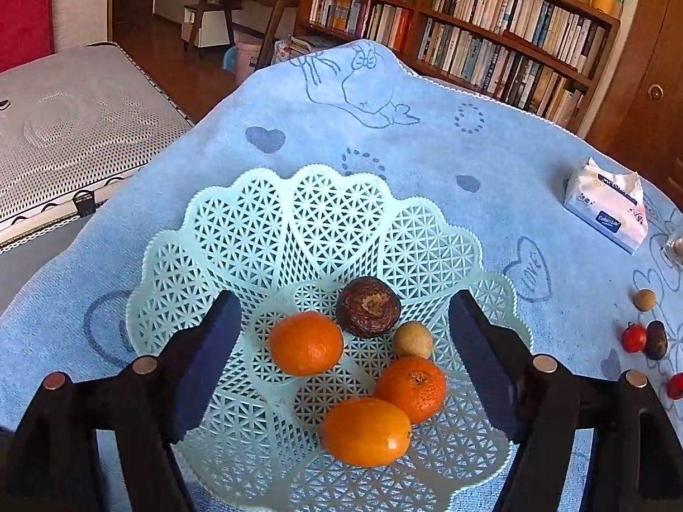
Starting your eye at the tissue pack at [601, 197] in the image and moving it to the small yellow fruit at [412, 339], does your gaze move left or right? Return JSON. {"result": "left"}
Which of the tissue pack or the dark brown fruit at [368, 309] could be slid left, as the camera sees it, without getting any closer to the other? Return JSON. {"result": "the dark brown fruit"}
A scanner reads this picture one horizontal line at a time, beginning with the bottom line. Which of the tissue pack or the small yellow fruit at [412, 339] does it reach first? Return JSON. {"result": "the small yellow fruit"}
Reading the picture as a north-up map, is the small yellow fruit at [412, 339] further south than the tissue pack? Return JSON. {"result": "yes"}
